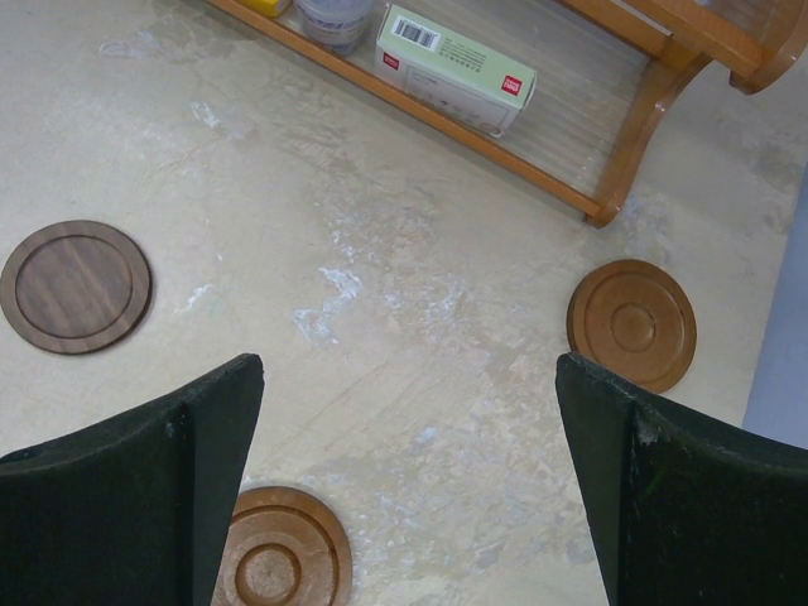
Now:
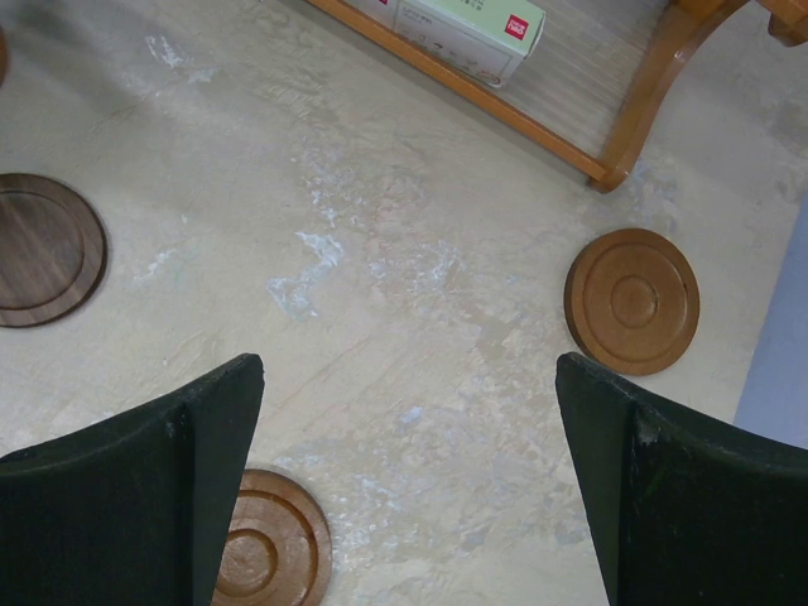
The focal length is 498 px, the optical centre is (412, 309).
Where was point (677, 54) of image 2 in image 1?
[658, 104]
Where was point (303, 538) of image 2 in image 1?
[325, 553]
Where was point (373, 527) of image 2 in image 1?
[391, 543]
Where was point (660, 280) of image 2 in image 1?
[657, 307]
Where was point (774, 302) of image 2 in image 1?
[770, 327]
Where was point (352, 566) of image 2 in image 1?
[372, 582]
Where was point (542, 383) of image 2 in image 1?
[549, 405]
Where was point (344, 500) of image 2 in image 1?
[363, 517]
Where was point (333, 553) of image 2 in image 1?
[354, 569]
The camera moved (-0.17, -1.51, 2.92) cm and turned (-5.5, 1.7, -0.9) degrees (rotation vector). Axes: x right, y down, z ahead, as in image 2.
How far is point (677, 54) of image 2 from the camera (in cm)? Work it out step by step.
Same point in image 1: (658, 104)
Lens distortion: small
Corrected for the turn = (658, 104) rotated by (5.5, -1.7, 0.9) degrees = (654, 53)
Shift in x = 654 - 677 = -23 px
Pixels from centre = 654 - 412 = 242 px
Depth = (focal length × move right - pixels from centre × move ahead) / shift = (498 × (-0.17) - 242 × 2.92) / (-23) = (-84.66 - 706.64) / (-23) = -791.3 / (-23) = 34.4 cm
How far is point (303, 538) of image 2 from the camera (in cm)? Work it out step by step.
Same point in image 1: (325, 553)
Lens distortion: small
Corrected for the turn = (325, 553) rotated by (5.5, -1.7, 0.9) degrees = (310, 496)
Shift in y = 496 - 538 = -42 px
Pixels from centre = 496 - 309 = 187 px
Depth = (focal length × move down - pixels from centre × move ahead) / shift = (498 × (-1.51) - 187 × 2.92) / (-42) = (-751.98 - 546.04) / (-42) = -1298.02 / (-42) = 30.9 cm
